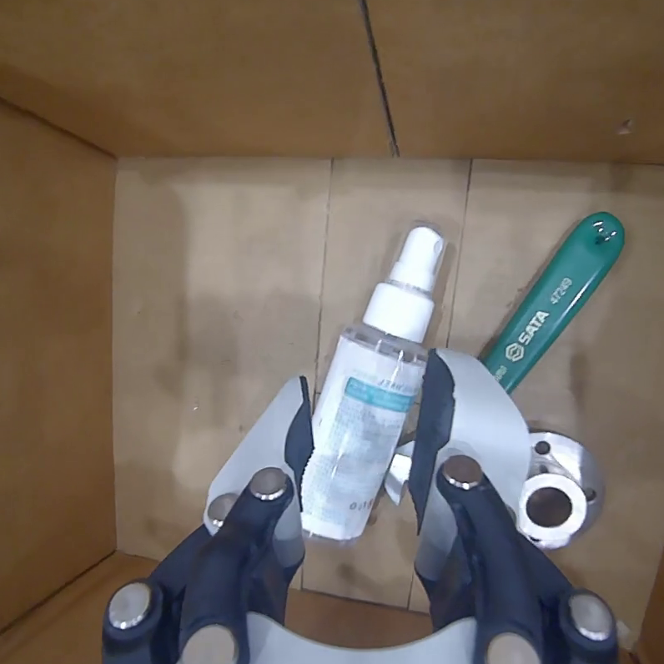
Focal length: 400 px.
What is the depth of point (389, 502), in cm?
20.2
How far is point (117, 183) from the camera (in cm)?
20.0
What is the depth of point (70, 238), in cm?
18.3
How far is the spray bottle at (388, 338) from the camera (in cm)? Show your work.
Real size: about 13.4 cm
Opposite edges: (318, 537), (428, 226)
Apparent size = sqrt((428 - 318)^2 + (537 - 226)^2) = 330 px
Distance from the camera = focal length * real size / apparent size = 400 * 13.4 / 330 = 16.2 cm
